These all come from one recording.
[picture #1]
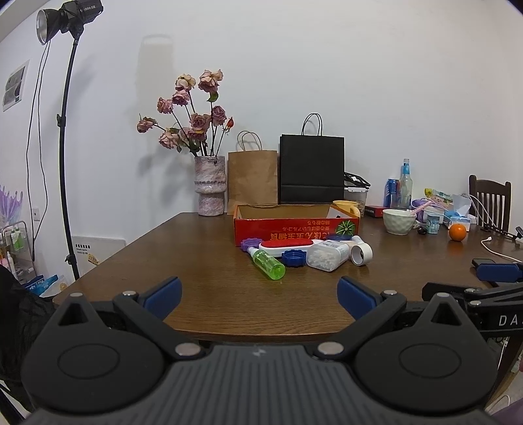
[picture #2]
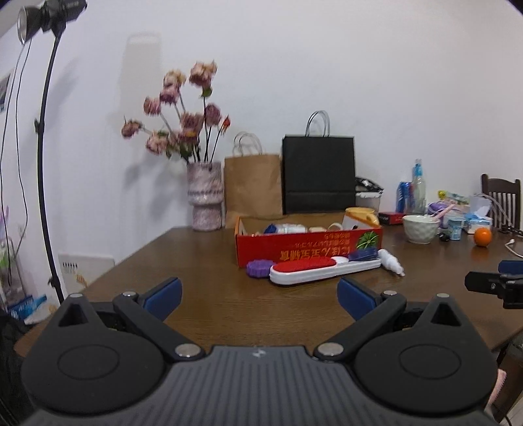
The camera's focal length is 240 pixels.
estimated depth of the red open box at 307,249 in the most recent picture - 19.5 inches.
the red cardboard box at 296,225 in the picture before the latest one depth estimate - 24.0 inches.
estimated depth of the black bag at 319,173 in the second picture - 32.0 inches.
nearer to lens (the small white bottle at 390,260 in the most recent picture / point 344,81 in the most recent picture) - The small white bottle at 390,260 in the most recent picture.
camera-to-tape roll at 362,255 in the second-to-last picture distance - 18.8 inches.
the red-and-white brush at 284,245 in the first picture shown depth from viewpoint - 20.8 inches.
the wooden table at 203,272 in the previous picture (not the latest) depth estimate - 18.2 inches.
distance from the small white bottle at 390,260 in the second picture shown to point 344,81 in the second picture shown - 30.7 inches.
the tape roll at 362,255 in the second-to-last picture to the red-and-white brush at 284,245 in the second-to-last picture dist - 6.6 inches.
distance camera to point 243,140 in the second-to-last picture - 39.9 inches.
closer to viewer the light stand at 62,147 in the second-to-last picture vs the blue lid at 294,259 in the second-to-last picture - The blue lid.
